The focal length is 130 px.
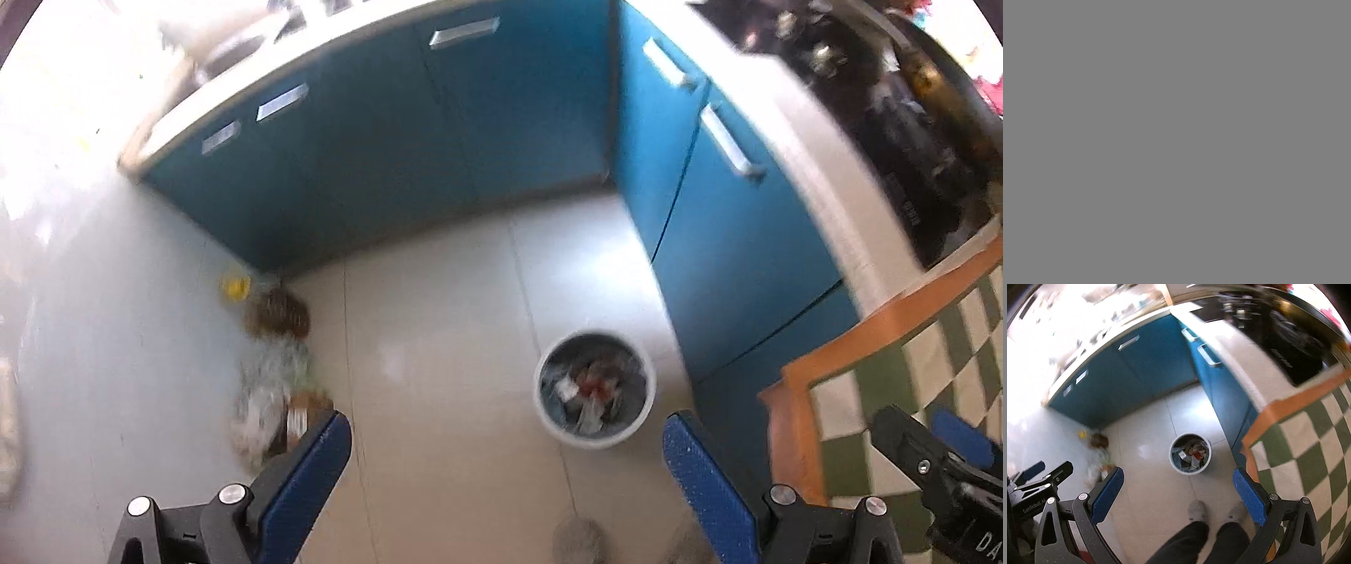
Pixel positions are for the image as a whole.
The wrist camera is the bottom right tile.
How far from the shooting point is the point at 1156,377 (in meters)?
0.97

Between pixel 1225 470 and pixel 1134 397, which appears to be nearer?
pixel 1225 470

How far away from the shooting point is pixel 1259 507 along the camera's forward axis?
61 mm

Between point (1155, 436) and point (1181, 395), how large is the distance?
1.477 feet

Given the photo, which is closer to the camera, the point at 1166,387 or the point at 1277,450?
the point at 1277,450

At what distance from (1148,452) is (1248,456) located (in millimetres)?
896

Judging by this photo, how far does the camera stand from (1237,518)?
0.66m

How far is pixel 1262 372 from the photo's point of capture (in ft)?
0.75

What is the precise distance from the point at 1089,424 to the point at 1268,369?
148.7 cm

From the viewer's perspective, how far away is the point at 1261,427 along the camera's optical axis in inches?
9.02

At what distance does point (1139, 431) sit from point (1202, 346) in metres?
0.97

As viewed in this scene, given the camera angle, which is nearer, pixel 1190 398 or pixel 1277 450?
pixel 1277 450

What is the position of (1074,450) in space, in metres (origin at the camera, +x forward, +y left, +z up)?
(0.916, 0.944, -0.186)

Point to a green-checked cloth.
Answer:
[1308, 456]

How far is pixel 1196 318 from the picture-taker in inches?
14.91

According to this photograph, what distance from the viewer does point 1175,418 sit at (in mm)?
1141

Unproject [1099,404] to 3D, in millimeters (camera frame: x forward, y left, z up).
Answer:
(1001, 692, 221)

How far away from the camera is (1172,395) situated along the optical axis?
123.2 centimetres
